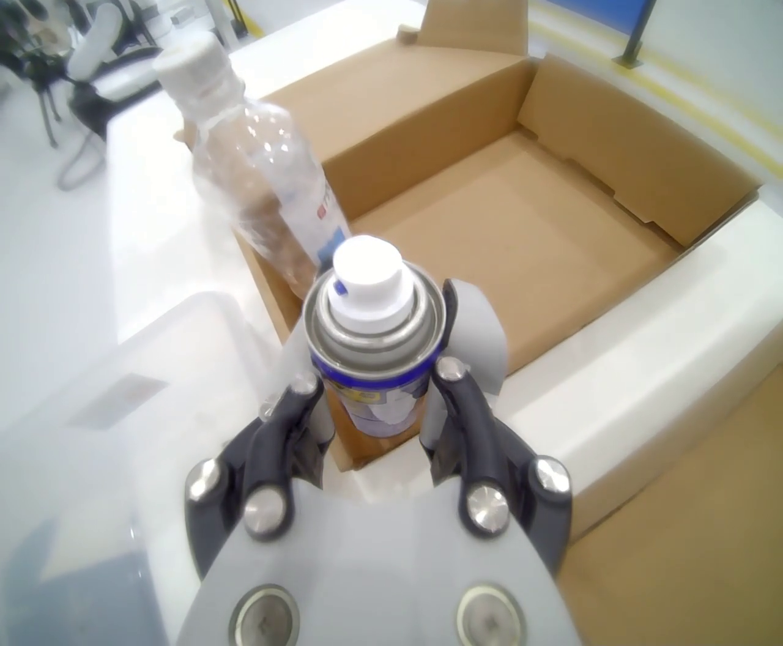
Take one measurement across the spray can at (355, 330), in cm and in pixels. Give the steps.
True size ≈ 4.0 cm
Edge pixels: (303, 313), (436, 357)
Size in pixels = √((436 - 303)² + (357 - 313)²) = 140 px
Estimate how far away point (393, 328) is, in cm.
7.3
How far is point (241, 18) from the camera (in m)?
2.551
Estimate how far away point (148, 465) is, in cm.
22.9
